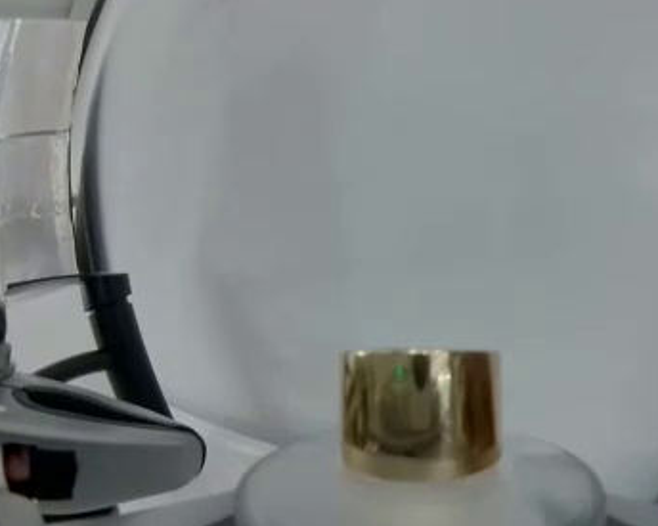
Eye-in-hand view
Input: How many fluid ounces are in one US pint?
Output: There are 16 US fluid ounces in one US pint.
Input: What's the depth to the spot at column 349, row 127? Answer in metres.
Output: approx. 0.162 m
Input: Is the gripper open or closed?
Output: I can't tell, because only a grey and black part shows at the left edge and the jaws can't be clearly made out.
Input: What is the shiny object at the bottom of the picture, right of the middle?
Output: It is a shiny gold cylinder that looks like a cap.
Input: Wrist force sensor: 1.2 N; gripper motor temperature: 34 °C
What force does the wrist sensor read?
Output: 1.2 N
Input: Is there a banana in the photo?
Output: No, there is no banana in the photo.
